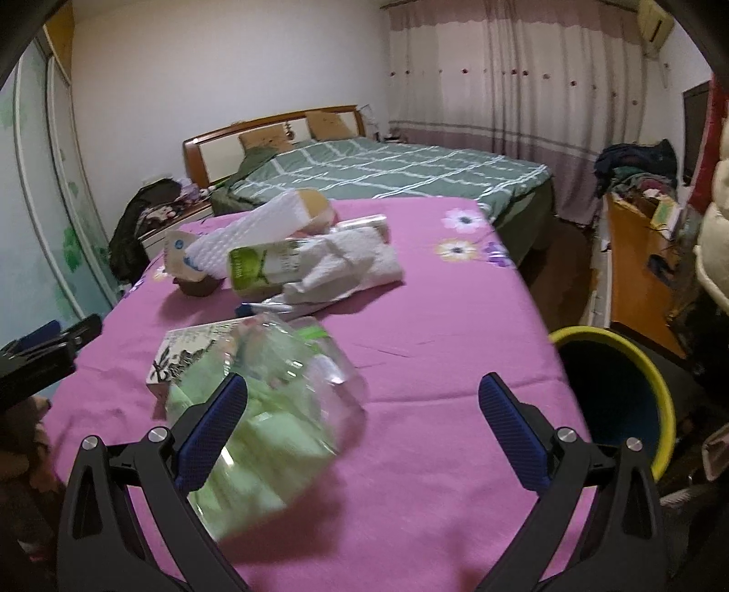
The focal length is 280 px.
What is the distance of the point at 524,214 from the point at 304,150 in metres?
1.768

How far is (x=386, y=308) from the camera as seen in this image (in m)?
0.284

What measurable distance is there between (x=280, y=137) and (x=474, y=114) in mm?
2018

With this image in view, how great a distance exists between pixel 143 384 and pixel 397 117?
370.4 centimetres

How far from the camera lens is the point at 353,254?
0.297 m

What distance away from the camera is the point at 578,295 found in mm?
1393

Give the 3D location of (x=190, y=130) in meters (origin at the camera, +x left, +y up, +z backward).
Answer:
(1.407, 1.376, -1.675)

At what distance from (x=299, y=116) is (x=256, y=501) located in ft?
9.426

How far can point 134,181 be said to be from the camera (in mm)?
1520

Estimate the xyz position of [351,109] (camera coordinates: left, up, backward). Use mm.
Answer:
(114, 2077, -2602)

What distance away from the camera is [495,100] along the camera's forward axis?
210.9cm

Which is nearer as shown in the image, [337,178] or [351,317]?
[351,317]

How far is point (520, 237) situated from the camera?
115.2 centimetres

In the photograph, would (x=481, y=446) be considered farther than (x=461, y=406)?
No

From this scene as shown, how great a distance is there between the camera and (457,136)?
2.631 m

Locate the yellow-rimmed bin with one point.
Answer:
[638, 391]

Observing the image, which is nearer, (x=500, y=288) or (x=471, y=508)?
(x=471, y=508)

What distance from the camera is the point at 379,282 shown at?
11.90 inches
